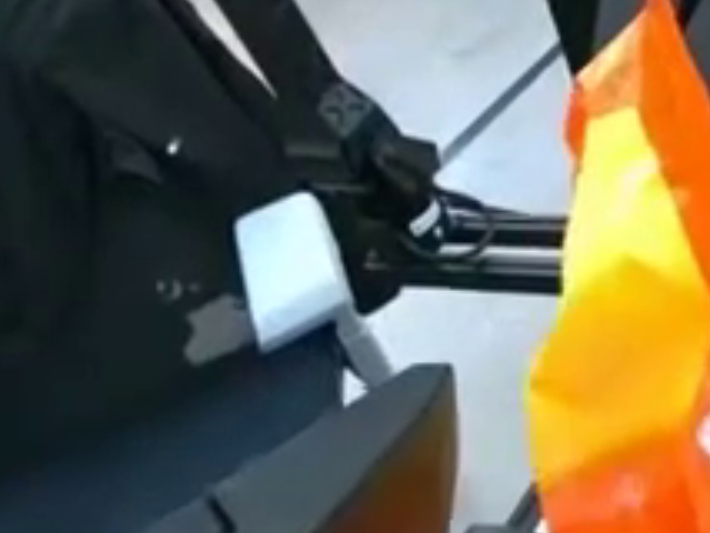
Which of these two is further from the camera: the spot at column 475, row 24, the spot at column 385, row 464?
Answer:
the spot at column 475, row 24
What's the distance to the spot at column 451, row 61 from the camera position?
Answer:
around 3.56 meters
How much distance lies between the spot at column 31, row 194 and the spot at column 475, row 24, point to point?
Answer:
around 2.71 meters
